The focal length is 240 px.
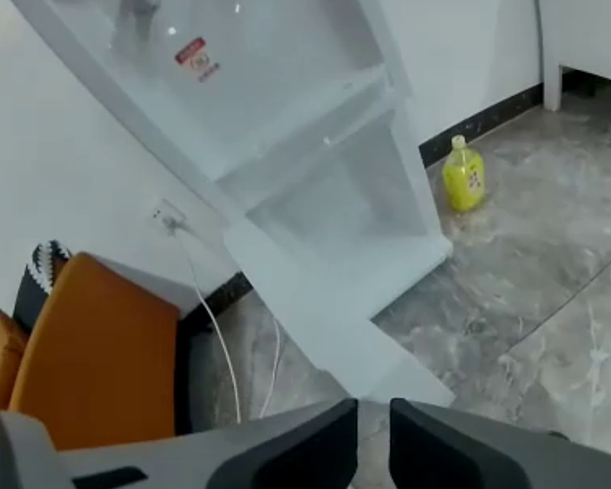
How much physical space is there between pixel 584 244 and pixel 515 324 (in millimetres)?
272

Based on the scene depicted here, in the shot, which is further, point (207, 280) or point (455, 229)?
point (207, 280)

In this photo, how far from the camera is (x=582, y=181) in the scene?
403 millimetres

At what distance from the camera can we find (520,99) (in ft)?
2.133

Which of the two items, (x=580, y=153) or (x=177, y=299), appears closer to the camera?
(x=580, y=153)

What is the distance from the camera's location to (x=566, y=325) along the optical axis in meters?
0.273

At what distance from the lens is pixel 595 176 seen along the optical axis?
15.07 inches

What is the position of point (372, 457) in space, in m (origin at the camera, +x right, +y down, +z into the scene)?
(0.110, 0.425, 0.368)

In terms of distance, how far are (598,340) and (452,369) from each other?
0.302 meters

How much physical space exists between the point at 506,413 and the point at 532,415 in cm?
4.8

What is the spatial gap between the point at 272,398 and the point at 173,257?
0.524 meters

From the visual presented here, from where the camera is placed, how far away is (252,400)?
63.0 cm

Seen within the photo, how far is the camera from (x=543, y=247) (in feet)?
1.283

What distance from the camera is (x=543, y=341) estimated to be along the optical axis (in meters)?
0.288

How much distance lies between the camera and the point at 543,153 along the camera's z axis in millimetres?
530

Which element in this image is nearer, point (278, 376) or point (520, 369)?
point (520, 369)

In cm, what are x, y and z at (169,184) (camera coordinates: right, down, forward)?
(-36.7, -16.5, 66.7)
